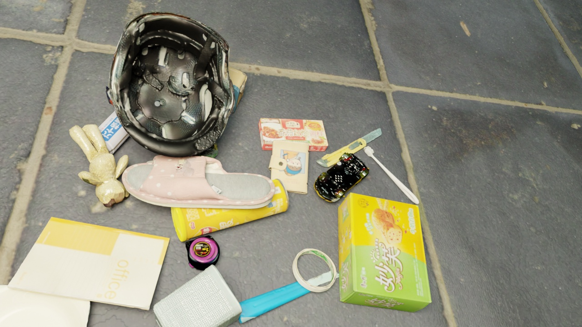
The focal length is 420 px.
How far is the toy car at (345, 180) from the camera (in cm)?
91.4
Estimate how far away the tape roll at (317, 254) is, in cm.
78.7
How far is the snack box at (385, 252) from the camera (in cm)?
82.5
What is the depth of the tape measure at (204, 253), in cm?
74.5
